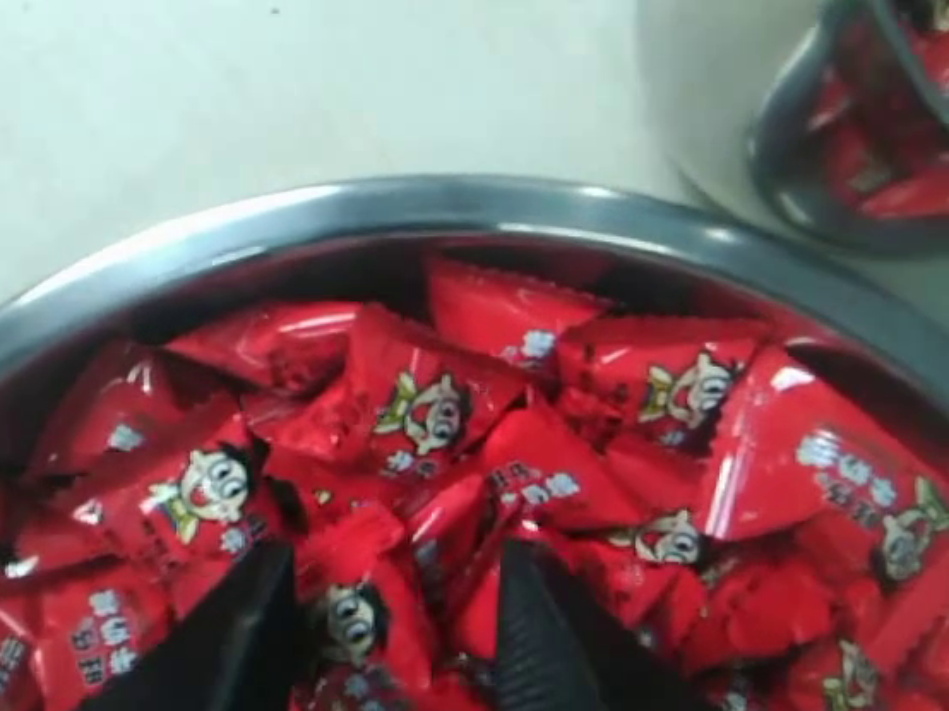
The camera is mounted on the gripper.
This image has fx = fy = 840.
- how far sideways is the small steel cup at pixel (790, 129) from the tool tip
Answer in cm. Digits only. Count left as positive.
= -4.7
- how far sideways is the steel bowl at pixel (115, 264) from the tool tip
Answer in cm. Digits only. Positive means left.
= 3.9
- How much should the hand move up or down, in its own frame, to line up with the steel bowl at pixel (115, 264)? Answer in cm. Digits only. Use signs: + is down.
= -4.5
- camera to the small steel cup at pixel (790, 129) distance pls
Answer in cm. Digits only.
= 10.1
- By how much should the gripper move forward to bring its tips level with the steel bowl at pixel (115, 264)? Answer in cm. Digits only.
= 1.3
